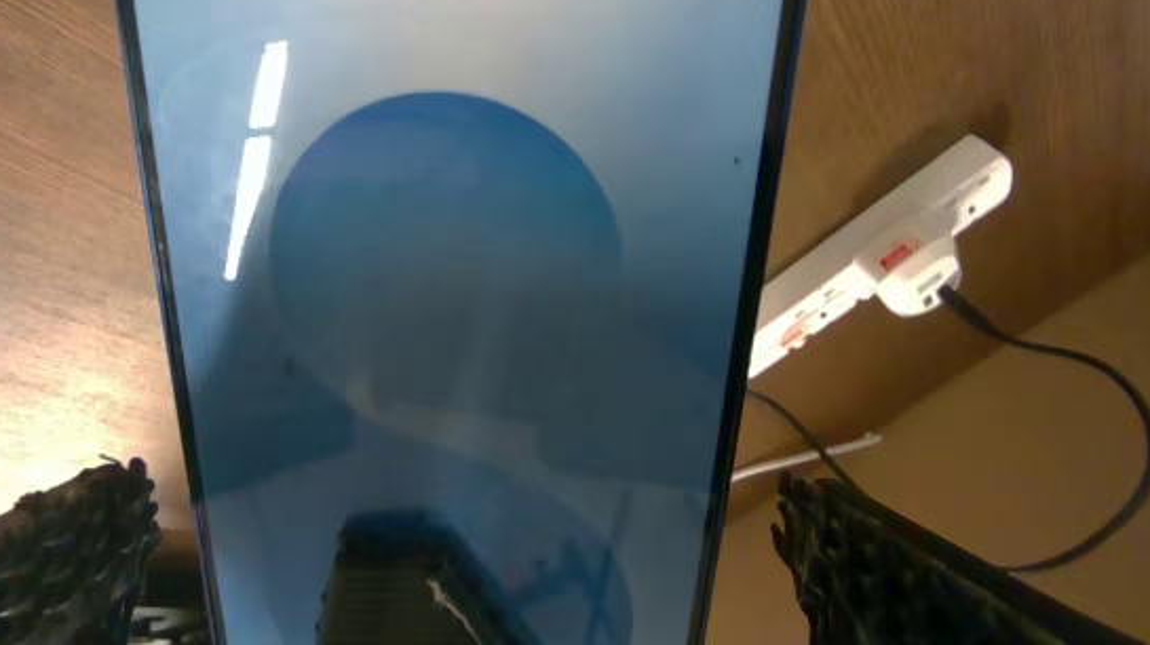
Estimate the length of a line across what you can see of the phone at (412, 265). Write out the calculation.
Physical size ≈ 7.3 cm
Endpoints: (157, 265), (762, 265)
Size in the image = 762 - 157 = 605 px
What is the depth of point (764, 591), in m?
0.762
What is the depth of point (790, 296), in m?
0.444
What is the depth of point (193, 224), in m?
0.082
